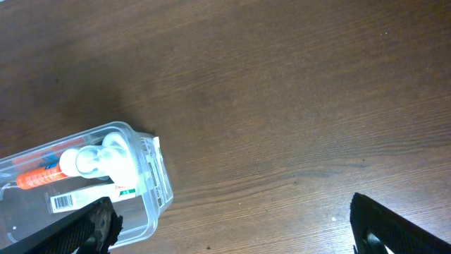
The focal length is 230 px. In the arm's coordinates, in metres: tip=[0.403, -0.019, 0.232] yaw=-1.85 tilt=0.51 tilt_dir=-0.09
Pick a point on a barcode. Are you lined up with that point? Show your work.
Barcode: pixel (63, 201)
Where the gripper would land: (242, 161)
Error right in the picture ≈ -0.237 m
Error up in the picture ≈ -0.051 m
Picture right, in the arm's axes = (cos(yaw), sin(yaw)) = (cos(-1.85), sin(-1.85)) = (-0.276, -0.961)
Picture up, in the arm's axes = (-sin(yaw), cos(yaw)) = (0.961, -0.276)
Move = error right * picture right + error up * picture up = -0.237 * (-0.276, -0.961) + (-0.051) * (0.961, -0.276) = (0.016, 0.242) m
Target = tip + move = (0.403, -0.019) + (0.016, 0.242) = (0.419, 0.223) m
Length of the move = sqrt(0.016^2 + 0.242^2) = 0.243 m
Lined up (within 0.02 m)? 0.243 >= 0.02, so no
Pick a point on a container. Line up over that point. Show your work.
Container: pixel (30, 207)
Where the gripper would land: (242, 161)
Error right in the picture ≈ -0.345 m
Error up in the picture ≈ -0.078 m
Picture right, in the arm's axes = (cos(yaw), sin(yaw)) = (cos(-1.85), sin(-1.85)) = (-0.276, -0.961)
Picture up, in the arm's axes = (-sin(yaw), cos(yaw)) = (0.961, -0.276)
Move = error right * picture right + error up * picture up = -0.345 * (-0.276, -0.961) + (-0.078) * (0.961, -0.276) = (0.020, 0.353) m
Target = tip + move = (0.403, -0.019) + (0.020, 0.353) = (0.423, 0.334) m
Length of the move = sqrt(0.020^2 + 0.353^2) = 0.354 m
Already lined up (within 0.02 m)? 0.354 >= 0.02, so no
